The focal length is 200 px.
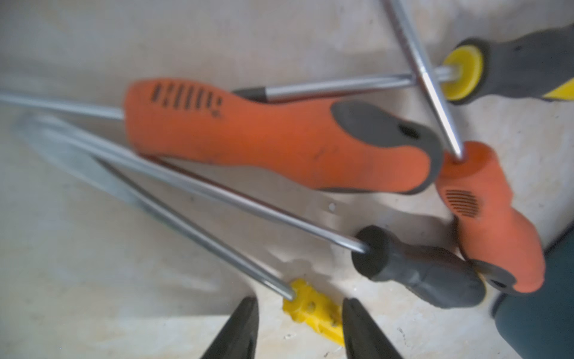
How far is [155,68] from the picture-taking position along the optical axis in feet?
0.17

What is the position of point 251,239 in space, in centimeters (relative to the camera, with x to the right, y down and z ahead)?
(-1.6, 1.9, 8.0)

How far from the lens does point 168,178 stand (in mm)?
61

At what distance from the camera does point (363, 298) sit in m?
0.12

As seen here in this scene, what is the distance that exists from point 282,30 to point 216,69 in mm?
20

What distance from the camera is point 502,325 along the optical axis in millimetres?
164

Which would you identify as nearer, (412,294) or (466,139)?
(466,139)

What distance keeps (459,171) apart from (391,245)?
0.04 m

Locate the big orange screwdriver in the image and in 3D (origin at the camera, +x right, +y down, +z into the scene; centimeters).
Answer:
(279, 137), at (-0.3, -1.2, 4.9)

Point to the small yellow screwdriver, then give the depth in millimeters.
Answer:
(313,310), 91 millimeters

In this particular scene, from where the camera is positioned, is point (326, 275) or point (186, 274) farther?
point (326, 275)

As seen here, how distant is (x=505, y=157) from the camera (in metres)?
0.10

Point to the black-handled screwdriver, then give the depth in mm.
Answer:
(419, 273), 86 mm

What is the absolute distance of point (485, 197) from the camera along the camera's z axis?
0.249 ft

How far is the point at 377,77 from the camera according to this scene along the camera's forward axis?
0.213ft

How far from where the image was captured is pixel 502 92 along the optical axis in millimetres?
65

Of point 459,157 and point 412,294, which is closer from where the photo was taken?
point 459,157

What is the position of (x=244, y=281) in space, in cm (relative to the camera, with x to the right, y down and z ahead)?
(-2.1, 3.7, 8.7)

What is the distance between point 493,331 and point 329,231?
24.8 cm
